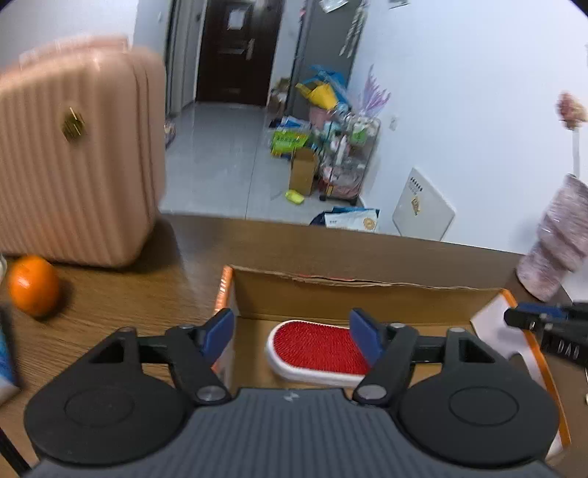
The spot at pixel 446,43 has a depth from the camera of 36 inches.
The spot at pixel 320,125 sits 88 inches from the camera.
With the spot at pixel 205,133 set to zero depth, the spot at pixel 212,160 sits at -21 inches.
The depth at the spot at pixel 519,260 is 19 inches.
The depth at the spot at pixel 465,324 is 12 inches.
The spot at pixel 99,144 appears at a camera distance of 7 inches.
